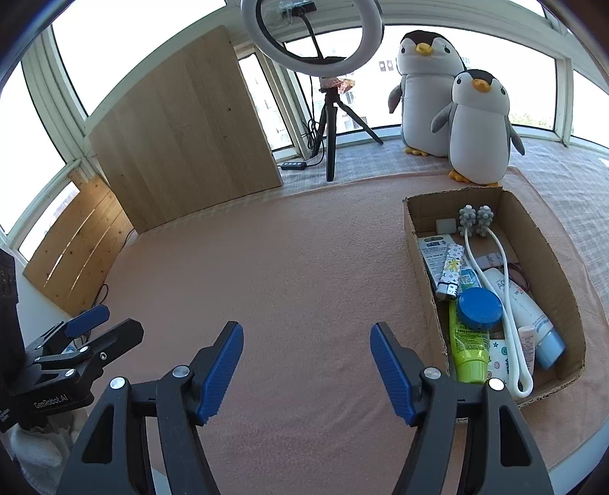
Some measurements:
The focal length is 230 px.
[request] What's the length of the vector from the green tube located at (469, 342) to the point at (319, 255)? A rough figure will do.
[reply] 237mm
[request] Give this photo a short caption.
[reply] Robot grippers facing a box of toiletries
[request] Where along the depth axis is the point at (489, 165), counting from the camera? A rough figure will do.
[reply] 279mm
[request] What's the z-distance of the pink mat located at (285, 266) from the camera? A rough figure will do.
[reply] 354mm
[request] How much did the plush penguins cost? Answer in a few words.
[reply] Can't tell from the photo
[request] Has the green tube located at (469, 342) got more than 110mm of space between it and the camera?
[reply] yes
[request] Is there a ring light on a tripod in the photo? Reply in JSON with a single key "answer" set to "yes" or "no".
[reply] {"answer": "yes"}
